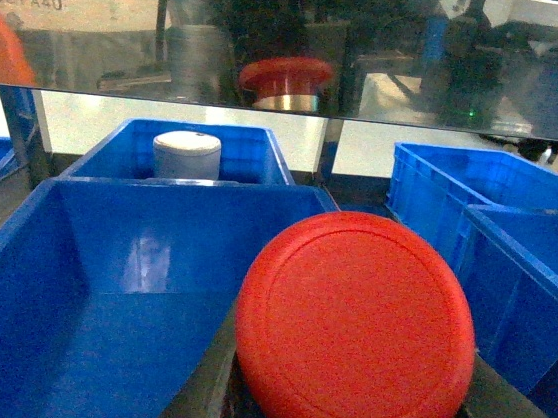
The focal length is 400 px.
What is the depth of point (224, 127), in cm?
95.1
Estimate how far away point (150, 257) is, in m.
0.556
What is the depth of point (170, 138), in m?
0.863
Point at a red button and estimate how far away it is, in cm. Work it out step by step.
Pixel: (355, 319)
Edges: (235, 319), (471, 319)
Apparent size = 471 - 235 = 236 px
Physical size: about 3.8 cm
Depth = focal length * physical size / apparent size = 400 * 3.8 / 236 = 6.4 cm
